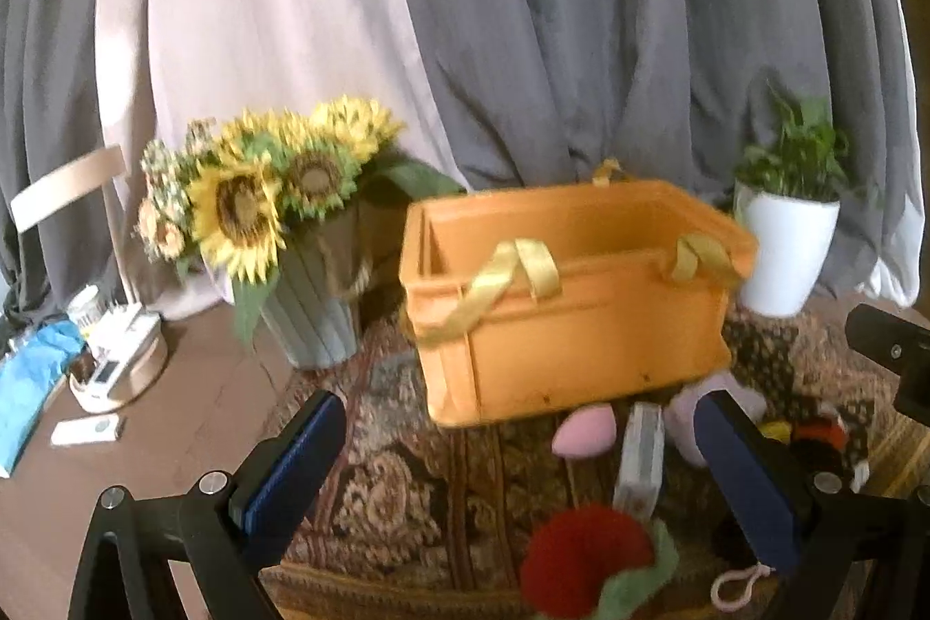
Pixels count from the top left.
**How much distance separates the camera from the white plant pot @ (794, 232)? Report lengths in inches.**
15.6 inches.

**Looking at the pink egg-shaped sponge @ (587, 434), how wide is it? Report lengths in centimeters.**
4.8 centimeters.

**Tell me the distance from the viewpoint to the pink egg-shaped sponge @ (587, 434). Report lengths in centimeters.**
29.8 centimeters.

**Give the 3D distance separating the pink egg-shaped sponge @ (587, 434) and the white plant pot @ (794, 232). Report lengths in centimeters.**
31.7 centimeters.

